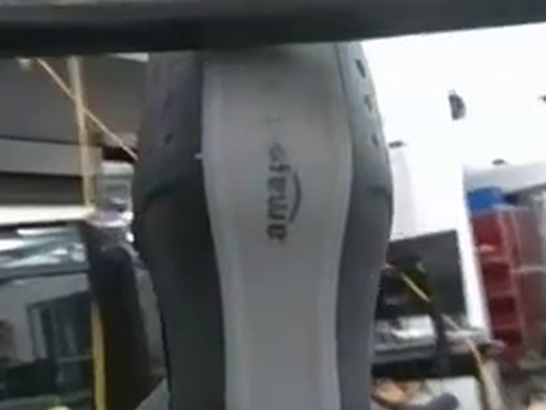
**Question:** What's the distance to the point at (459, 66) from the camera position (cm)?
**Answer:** Roughly 527.9 centimetres.

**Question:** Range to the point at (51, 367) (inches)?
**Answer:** Roughly 148.3 inches from the viewpoint.

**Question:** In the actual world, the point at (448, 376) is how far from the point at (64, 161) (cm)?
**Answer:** The distance is about 251.7 centimetres.

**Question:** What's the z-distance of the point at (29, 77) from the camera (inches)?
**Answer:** Roughly 162.8 inches.

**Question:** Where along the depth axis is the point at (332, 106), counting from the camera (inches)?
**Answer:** Maybe 3.0 inches.

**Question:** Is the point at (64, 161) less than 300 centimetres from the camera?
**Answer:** no

